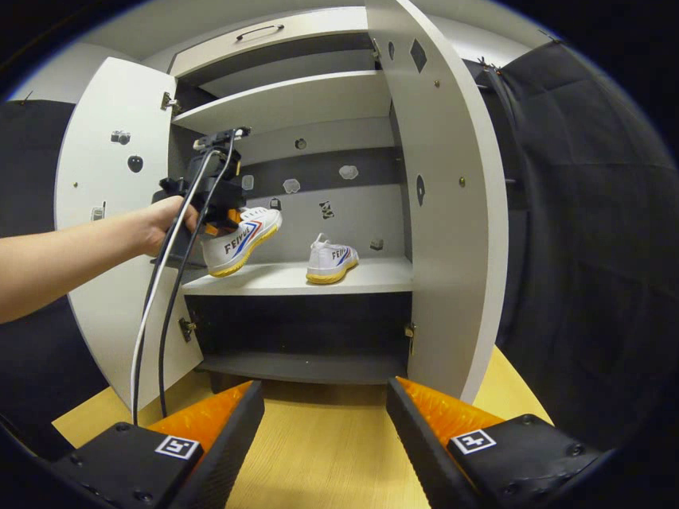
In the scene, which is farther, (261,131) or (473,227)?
(261,131)

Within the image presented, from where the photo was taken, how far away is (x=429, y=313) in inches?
10.86

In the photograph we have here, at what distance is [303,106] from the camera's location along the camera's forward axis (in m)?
0.490

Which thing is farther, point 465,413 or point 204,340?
point 204,340

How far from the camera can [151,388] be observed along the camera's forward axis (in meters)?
0.311

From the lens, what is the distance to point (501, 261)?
12.6 cm

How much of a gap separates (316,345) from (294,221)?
377mm

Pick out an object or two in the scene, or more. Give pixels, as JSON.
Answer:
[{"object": "held shoe", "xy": [243, 237]}]

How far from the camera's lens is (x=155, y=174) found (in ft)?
1.256

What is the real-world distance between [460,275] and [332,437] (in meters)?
0.445

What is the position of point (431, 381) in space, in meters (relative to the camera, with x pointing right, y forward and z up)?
(0.107, 0.240, -0.160)

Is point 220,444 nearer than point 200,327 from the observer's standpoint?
Yes

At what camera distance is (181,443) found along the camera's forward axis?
0.173 feet

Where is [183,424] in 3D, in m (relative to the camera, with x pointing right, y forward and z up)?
(-0.068, 0.072, -0.085)

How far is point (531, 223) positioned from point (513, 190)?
0.161m

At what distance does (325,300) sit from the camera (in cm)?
70.1

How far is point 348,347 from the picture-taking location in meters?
0.535

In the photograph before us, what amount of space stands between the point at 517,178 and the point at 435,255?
87.9cm
